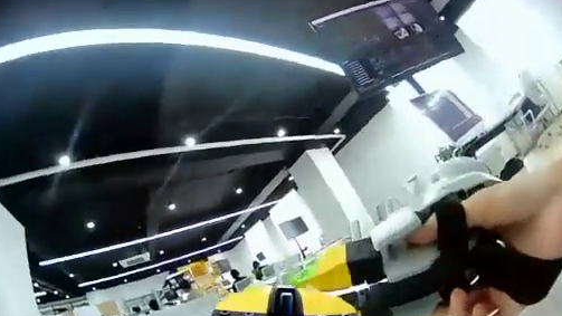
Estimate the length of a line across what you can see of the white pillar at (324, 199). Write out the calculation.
True size: about 94.6 cm
Edges: (310, 207), (351, 185)
Size in the image = sqrt((351 - 310)^2 + (207 - 185)^2) = 47 px
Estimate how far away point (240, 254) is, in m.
6.061
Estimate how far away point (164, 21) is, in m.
1.587
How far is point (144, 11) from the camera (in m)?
1.387
